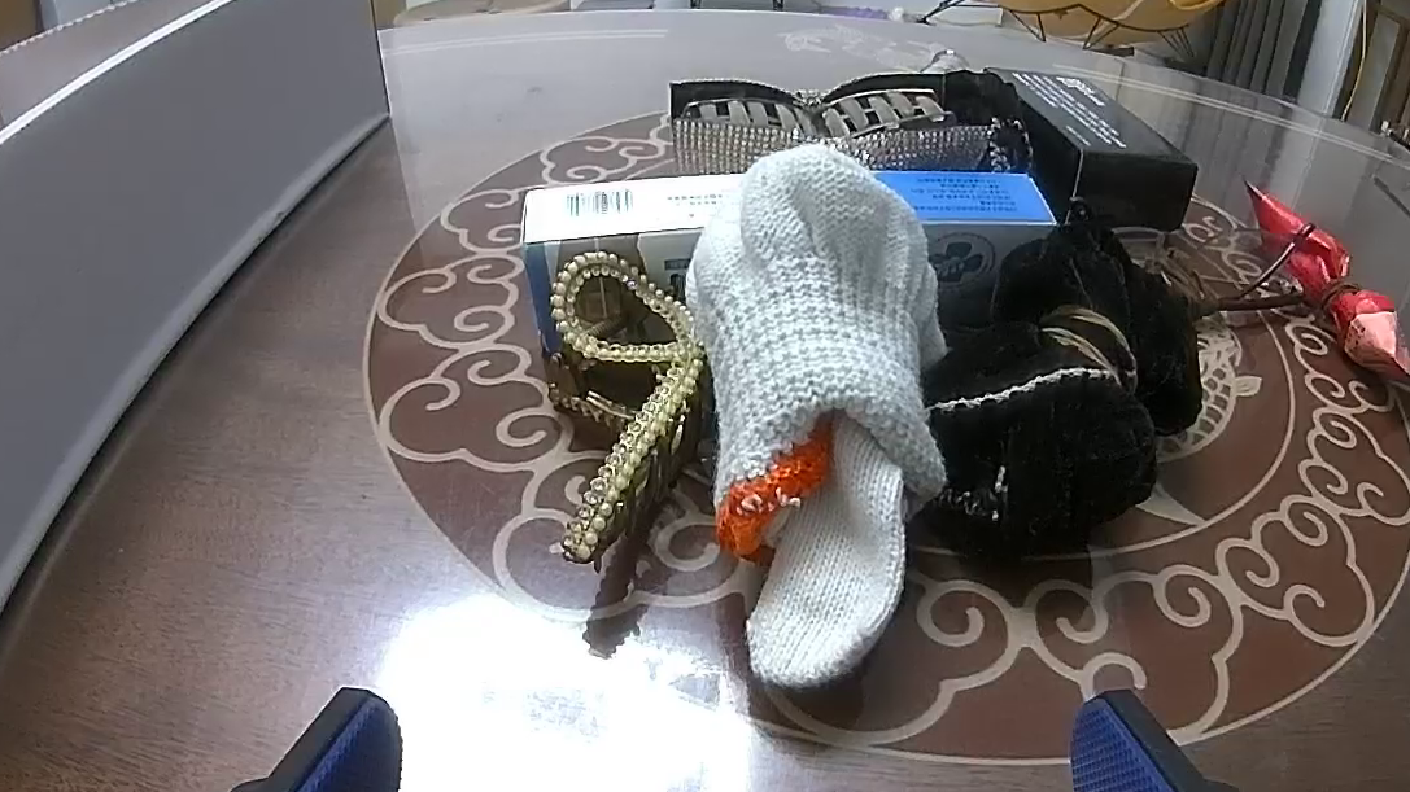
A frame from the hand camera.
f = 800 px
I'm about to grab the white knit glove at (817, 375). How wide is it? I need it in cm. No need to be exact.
4
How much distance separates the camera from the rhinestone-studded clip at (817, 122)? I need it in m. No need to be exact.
0.22
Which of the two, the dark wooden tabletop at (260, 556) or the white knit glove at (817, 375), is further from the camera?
dark wooden tabletop
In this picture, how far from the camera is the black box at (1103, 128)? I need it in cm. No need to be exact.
28
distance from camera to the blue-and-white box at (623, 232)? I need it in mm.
187
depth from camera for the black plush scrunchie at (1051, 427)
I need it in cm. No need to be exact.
16
